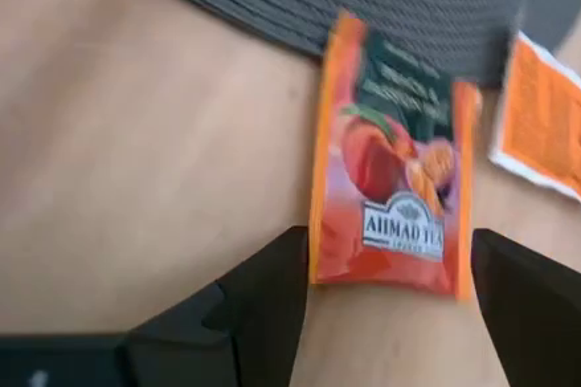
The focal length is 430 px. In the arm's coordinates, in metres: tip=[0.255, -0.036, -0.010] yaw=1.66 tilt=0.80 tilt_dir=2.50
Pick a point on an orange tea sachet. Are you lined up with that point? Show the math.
Orange tea sachet: at (389, 220)
Going straight down, the gripper lands at: (392, 250)
Offset right in the picture ≈ -0.005 m
Offset up in the picture ≈ 0.007 m
Picture right, in the arm's axes = (cos(yaw), sin(yaw)) = (cos(1.66), sin(1.66)) = (-0.089, 0.996)
Picture up, in the arm's axes = (-sin(yaw), cos(yaw)) = (-0.996, -0.089)
Move = offset right · picture right + offset up · picture up = -0.005 · (-0.089, 0.996) + 0.007 · (-0.996, -0.089) = (-0.007, -0.006) m
New position = tip + move = (0.255, -0.036) + (-0.007, -0.006) = (0.248, -0.042) m
Length of the move = √((-0.007)² + (-0.006)²) = 0.009 m
Lined up (within 0.02 m)? 0.009 < 0.02, so yes
